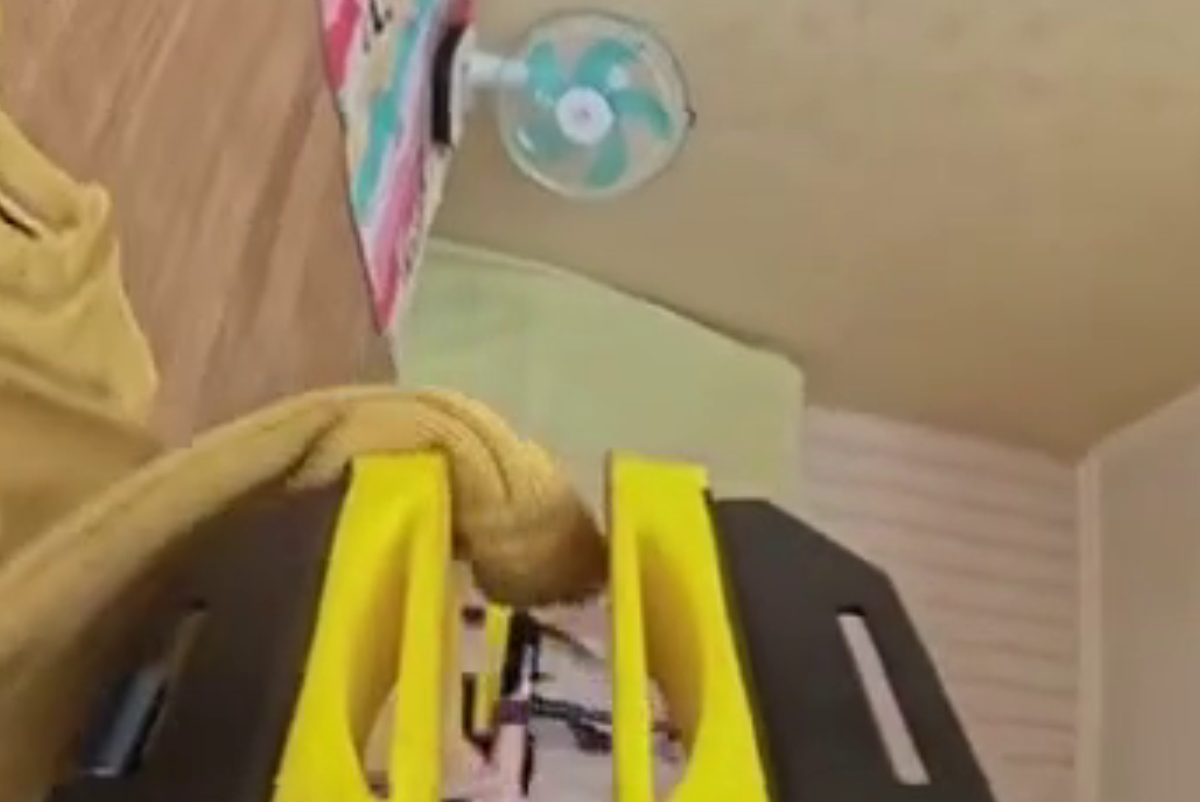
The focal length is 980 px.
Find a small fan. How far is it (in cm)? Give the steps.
Location: (582, 103)
Edge pixels: (547, 21), (578, 197)
Span in pixels = sqrt((578 - 547)^2 + (197 - 21)^2) = 179 px
Actual span ≈ 35.7 cm
Distance from the camera = focal length * actual span / span in pixels = 980 * 35.7 / 179 = 195.5 cm
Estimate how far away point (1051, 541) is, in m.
3.487
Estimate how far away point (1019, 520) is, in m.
3.487
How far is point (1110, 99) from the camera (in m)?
1.961
